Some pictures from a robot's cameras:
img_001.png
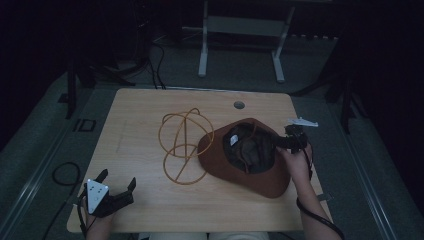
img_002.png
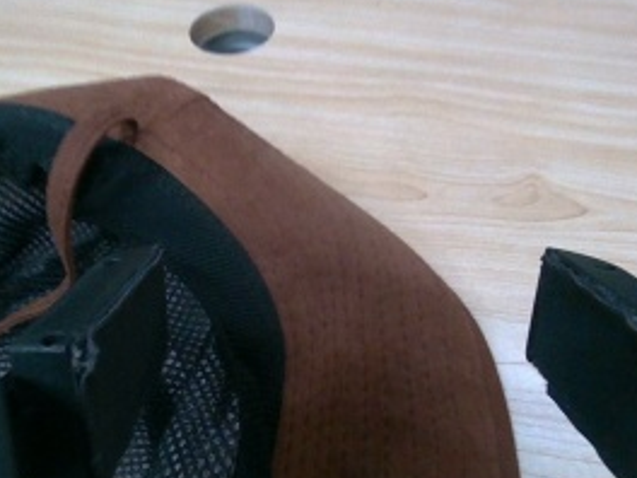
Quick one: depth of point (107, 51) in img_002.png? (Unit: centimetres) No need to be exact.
30 centimetres
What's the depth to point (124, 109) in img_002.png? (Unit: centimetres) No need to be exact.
16 centimetres
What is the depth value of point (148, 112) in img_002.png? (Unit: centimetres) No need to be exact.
17 centimetres
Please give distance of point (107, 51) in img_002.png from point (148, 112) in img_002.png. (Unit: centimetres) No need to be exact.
16 centimetres
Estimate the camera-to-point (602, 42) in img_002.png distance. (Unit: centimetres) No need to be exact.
30 centimetres
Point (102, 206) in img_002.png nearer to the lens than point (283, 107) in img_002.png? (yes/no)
yes
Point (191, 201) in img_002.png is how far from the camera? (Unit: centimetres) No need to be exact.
16 centimetres
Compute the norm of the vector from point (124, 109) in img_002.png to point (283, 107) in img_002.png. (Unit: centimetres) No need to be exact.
12 centimetres
